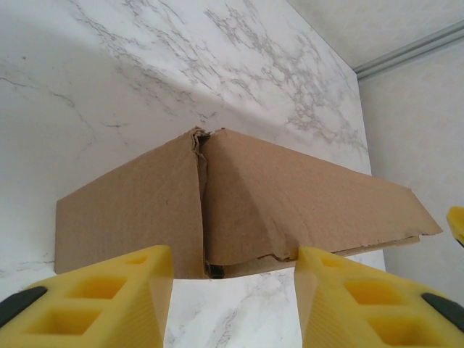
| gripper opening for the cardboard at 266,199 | 52 millimetres |
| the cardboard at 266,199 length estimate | 322 millimetres |
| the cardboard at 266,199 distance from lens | 98 millimetres |
